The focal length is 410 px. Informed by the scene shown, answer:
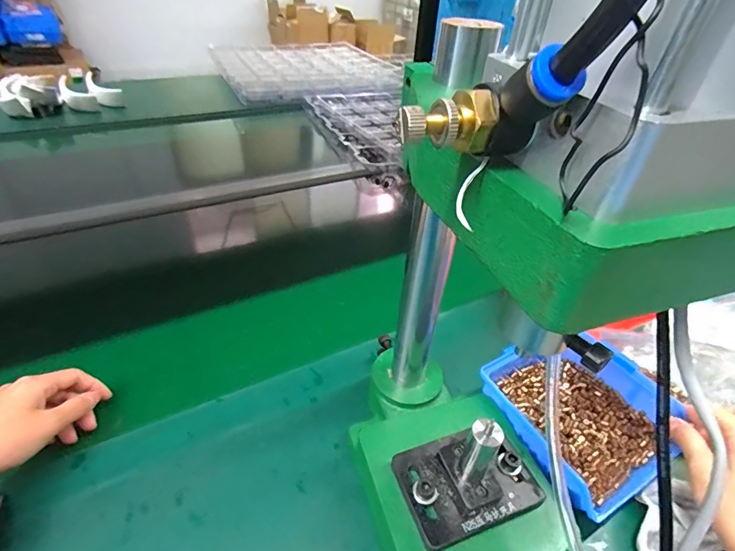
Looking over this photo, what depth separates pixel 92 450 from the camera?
35.1 cm

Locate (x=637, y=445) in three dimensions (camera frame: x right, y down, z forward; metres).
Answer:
(0.228, 0.144, 0.348)

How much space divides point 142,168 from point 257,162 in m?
0.412

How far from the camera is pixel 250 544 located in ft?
1.015

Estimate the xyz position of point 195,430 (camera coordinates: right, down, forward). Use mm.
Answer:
(-153, 138, 366)

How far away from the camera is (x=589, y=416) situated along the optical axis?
38.2cm

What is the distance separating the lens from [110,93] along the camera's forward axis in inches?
40.44

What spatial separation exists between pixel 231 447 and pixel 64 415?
132mm

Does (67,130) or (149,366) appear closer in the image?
(149,366)

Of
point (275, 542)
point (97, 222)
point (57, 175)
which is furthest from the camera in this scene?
point (57, 175)

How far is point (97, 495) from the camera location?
32.1 cm

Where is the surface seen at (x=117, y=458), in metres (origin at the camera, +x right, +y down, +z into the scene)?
(-0.209, 0.153, 0.344)

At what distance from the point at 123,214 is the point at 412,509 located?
627 mm

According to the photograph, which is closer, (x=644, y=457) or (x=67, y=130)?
(x=644, y=457)

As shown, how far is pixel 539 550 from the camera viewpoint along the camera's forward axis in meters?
0.273

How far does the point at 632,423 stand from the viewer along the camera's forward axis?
365mm

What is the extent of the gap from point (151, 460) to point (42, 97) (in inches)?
40.93

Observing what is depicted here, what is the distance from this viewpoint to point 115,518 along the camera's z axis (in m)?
0.312

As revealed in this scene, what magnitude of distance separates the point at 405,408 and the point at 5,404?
309mm

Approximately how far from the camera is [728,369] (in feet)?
1.377

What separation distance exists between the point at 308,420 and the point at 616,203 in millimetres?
332

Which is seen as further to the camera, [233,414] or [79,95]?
[79,95]

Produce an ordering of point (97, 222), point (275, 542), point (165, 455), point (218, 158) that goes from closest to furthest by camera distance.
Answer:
point (275, 542) < point (165, 455) < point (97, 222) < point (218, 158)
